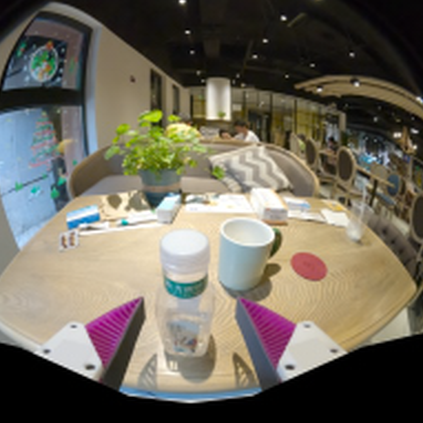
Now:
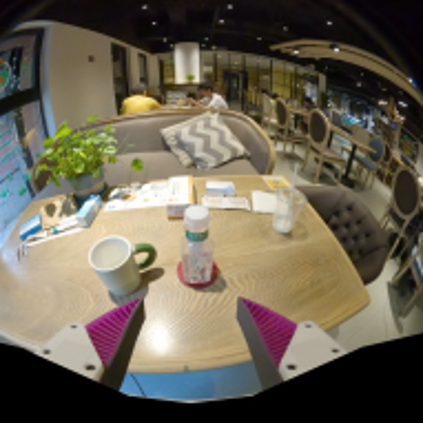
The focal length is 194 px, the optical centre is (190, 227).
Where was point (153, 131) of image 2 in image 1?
[202, 158]
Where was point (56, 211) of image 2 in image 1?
[122, 204]
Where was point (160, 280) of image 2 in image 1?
[280, 274]
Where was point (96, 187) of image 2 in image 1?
[172, 187]
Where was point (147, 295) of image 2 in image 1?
[272, 288]
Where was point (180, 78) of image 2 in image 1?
[211, 114]
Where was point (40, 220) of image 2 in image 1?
[99, 210]
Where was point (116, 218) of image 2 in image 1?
[203, 218]
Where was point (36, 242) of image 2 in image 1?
[93, 232]
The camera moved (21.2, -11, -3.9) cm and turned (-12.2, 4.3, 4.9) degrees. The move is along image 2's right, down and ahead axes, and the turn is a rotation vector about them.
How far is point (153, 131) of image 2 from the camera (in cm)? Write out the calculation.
In image 1: (202, 158)
Lens distortion: too large to triangulate
Depth by eye ≈ 138.1 cm
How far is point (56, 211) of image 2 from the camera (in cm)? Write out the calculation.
In image 1: (122, 204)
Lens distortion: too large to triangulate
Depth by eye ≈ 55.8 cm
